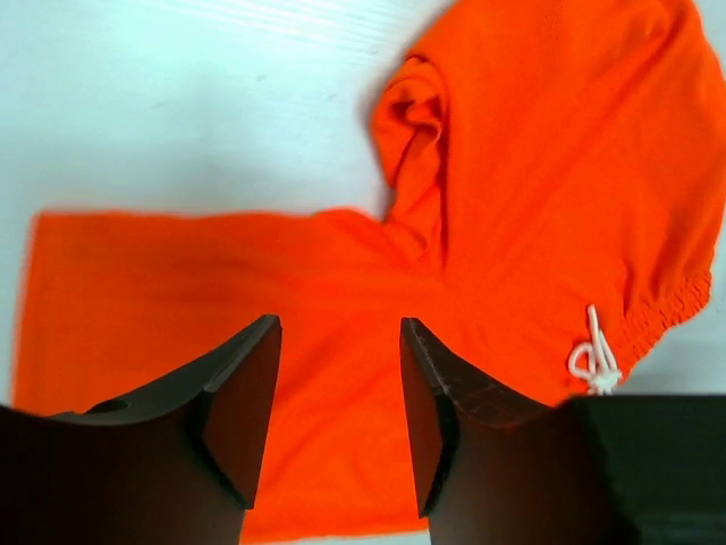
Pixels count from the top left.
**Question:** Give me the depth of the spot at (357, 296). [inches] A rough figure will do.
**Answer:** In camera coordinates, the spot at (357, 296) has a depth of 13 inches.

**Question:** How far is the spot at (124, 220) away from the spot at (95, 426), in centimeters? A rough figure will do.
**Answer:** Measured in 3D, the distance from the spot at (124, 220) to the spot at (95, 426) is 24 centimeters.

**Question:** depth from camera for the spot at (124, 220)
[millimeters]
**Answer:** The spot at (124, 220) sits 261 millimeters from the camera.

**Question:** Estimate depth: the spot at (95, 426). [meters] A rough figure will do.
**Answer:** The spot at (95, 426) appears at a camera distance of 0.05 meters.

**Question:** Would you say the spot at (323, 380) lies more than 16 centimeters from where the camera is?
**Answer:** Yep.

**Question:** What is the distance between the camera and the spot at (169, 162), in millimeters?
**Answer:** The spot at (169, 162) sits 258 millimeters from the camera.

